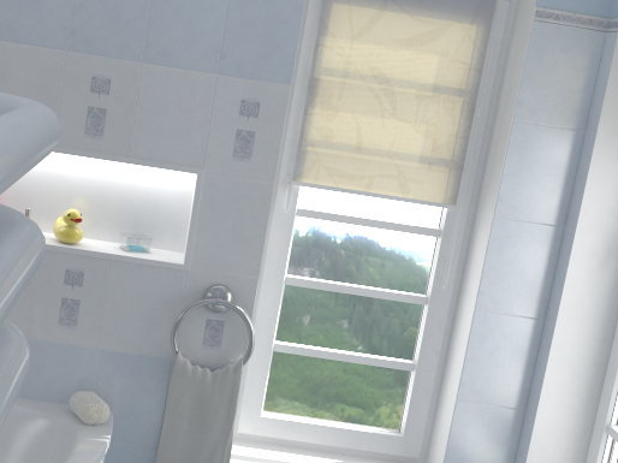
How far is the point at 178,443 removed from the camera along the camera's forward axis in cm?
369

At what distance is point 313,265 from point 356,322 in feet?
0.89

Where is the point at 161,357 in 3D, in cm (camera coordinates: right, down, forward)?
(-51, 44, 370)

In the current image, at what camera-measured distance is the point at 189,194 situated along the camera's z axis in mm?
3800

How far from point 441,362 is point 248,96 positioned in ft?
4.12

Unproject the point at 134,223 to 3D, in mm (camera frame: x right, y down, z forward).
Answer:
(-629, -30, 3796)

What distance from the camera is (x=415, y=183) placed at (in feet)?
12.7

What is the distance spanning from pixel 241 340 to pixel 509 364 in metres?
0.95

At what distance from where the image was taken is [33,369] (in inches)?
144

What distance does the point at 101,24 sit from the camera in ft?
11.4

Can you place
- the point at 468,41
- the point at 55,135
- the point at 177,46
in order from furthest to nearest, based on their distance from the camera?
the point at 468,41 > the point at 177,46 > the point at 55,135

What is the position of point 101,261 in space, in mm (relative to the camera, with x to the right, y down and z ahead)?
(-711, 104, 3613)

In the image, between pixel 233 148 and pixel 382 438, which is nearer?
pixel 233 148

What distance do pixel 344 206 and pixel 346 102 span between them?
38cm

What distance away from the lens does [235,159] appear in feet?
11.8

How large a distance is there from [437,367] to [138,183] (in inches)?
50.9

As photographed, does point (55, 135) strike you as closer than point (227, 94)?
Yes

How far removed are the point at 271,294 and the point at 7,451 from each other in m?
1.08

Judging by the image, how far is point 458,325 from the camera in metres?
3.94

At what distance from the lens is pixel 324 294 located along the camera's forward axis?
393 centimetres

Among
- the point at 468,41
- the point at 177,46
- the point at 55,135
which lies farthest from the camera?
the point at 468,41

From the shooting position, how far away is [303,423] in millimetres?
3995
